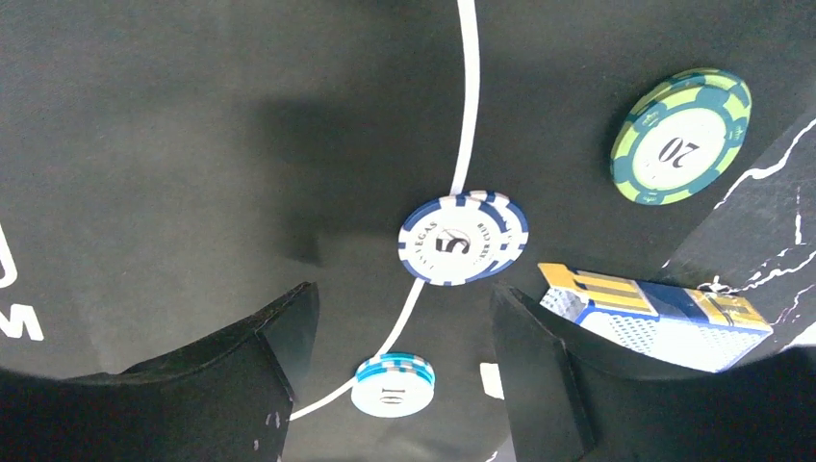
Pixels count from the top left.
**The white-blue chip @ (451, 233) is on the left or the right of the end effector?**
Right

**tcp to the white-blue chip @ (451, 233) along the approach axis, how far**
About 0.016 meters

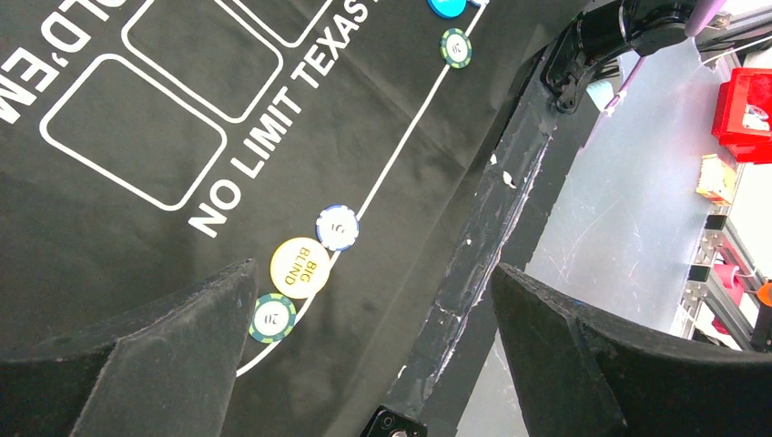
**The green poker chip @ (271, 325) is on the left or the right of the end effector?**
Left

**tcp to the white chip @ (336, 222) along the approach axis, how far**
About 0.137 meters

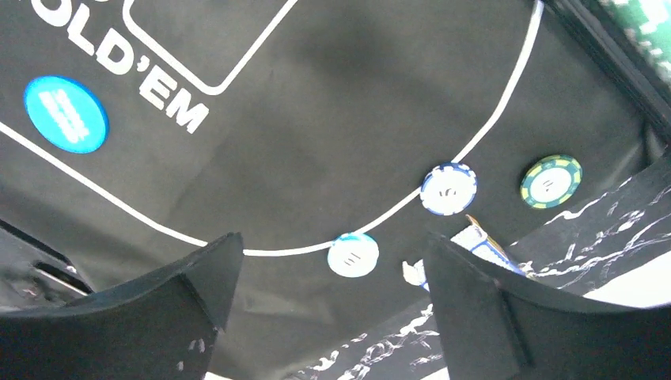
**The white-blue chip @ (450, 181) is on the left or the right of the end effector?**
Right

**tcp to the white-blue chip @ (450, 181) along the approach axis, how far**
About 0.083 meters

